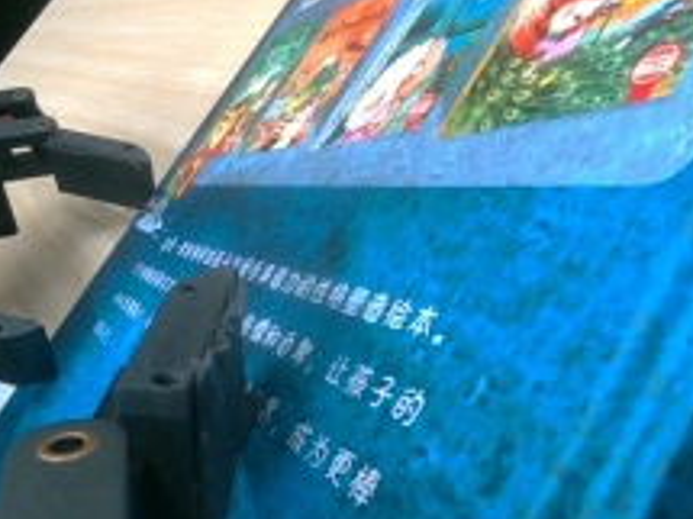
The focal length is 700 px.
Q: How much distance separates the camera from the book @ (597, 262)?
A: 2.8 in
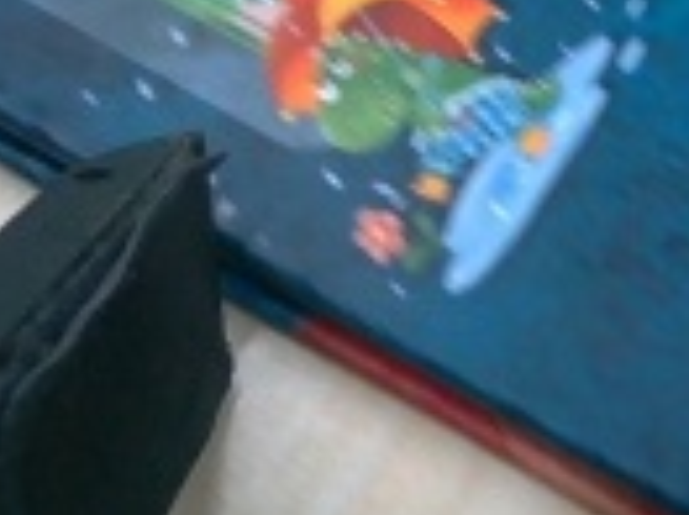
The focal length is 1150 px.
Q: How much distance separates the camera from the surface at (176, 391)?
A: 3.3 in
